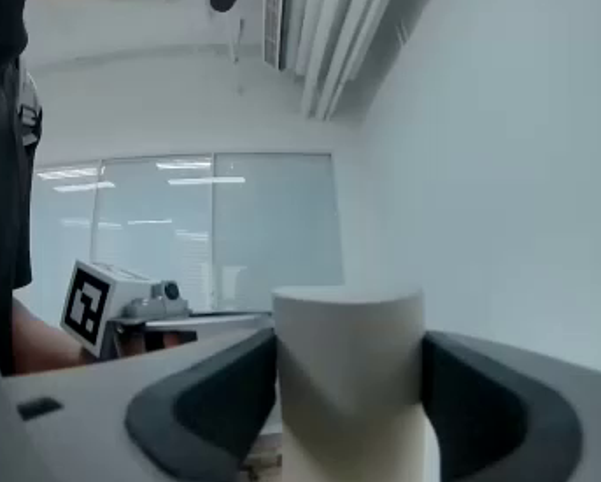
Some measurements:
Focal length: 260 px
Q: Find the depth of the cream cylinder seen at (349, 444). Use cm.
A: The cream cylinder seen at (349, 444) lies at roughly 8.4 centimetres from the camera.
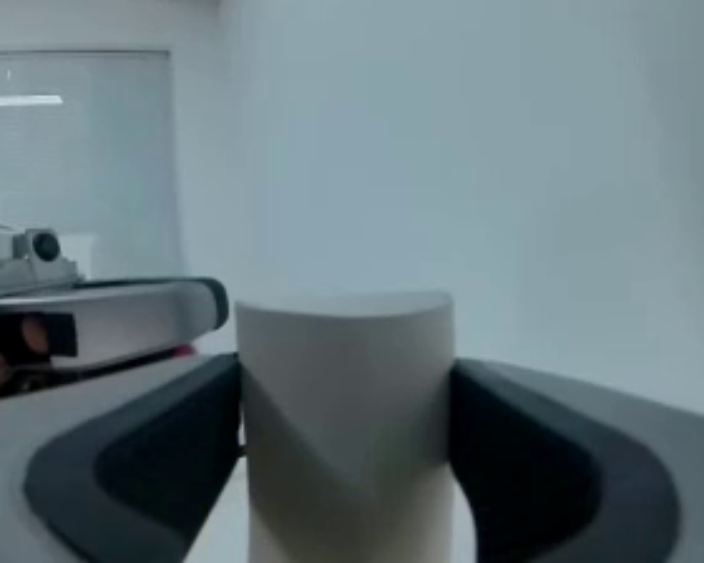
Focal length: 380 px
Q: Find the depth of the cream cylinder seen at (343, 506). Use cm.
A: The cream cylinder seen at (343, 506) lies at roughly 8.9 centimetres from the camera.
